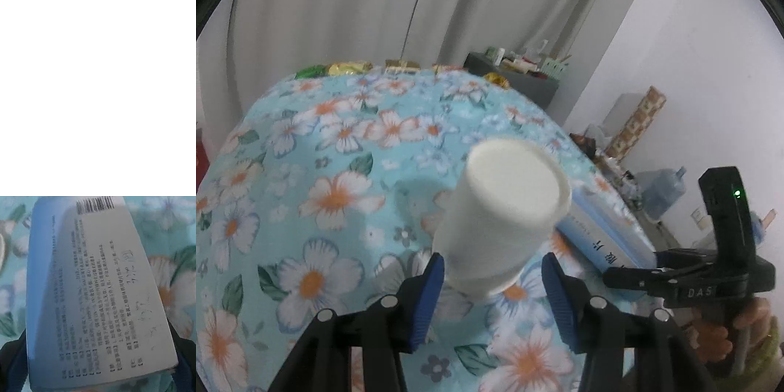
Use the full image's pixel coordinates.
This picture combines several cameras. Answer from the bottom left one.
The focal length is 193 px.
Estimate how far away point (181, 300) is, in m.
0.121
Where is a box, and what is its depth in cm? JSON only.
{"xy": [92, 285], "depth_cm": 9.9}
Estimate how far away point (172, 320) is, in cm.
12.0
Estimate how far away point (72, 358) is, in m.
0.084
